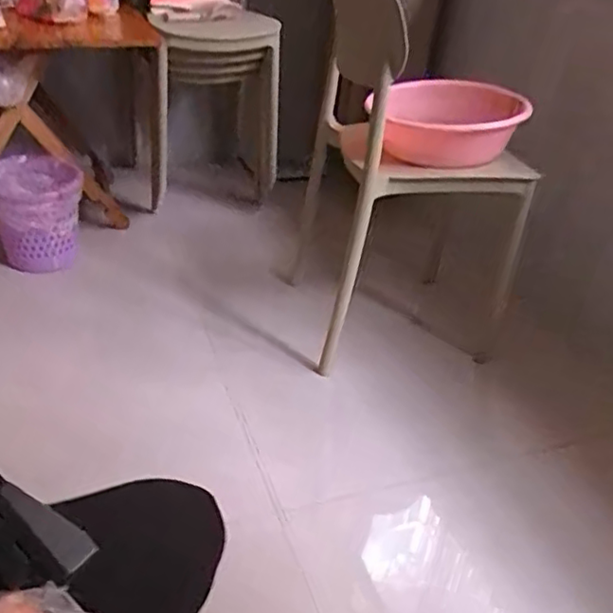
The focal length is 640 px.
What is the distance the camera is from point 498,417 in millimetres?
1384

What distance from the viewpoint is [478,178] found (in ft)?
3.896

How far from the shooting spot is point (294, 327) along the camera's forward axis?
4.498 feet

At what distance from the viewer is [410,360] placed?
4.721 feet

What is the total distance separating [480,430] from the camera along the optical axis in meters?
1.329

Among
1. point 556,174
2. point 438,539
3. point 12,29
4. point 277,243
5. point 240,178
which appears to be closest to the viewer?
point 438,539

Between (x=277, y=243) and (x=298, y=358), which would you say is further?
(x=277, y=243)

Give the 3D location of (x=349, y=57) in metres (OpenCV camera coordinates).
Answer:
(0.082, -0.483, 1.253)

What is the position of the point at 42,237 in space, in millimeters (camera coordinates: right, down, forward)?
(-602, -157, 1432)

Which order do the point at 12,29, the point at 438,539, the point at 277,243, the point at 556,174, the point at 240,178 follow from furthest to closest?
the point at 240,178 → the point at 277,243 → the point at 12,29 → the point at 556,174 → the point at 438,539

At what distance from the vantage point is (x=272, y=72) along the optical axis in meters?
1.626

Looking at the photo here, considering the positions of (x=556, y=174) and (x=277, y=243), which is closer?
(x=556, y=174)

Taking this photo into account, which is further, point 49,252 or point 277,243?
point 277,243

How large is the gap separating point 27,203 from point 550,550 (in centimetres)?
122.0

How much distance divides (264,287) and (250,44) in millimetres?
598

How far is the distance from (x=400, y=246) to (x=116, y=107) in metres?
0.953

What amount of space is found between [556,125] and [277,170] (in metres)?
0.810

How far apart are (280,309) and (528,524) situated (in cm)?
65.3

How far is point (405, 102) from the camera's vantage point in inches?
53.54

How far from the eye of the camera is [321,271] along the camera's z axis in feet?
5.490

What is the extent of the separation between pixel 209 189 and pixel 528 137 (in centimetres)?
106.3

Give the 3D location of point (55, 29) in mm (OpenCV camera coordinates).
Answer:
(-556, -612, 1403)

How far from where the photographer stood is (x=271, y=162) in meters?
1.784
